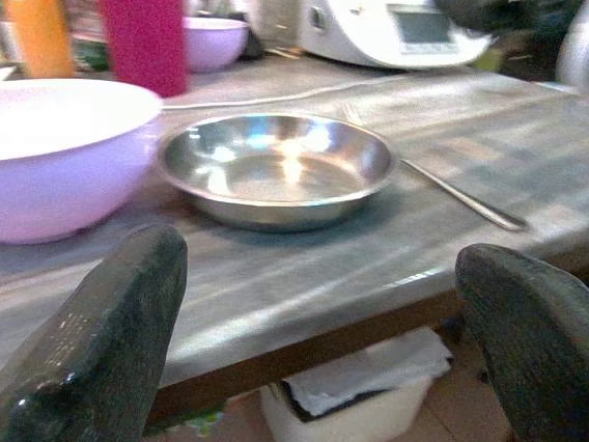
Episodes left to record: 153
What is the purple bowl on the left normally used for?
It is normally used for holding, mixing or serving food.

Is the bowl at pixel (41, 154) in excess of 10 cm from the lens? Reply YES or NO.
YES

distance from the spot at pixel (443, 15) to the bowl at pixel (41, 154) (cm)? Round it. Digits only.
65

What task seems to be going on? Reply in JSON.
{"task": "possibly reaching for the shallow metal dish on the table", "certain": false}

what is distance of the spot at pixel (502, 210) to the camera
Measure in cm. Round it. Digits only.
29

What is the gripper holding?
The gripper isn't holding anything; its dark fingers are open.

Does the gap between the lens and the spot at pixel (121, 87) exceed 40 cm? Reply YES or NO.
NO

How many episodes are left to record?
153 episodes

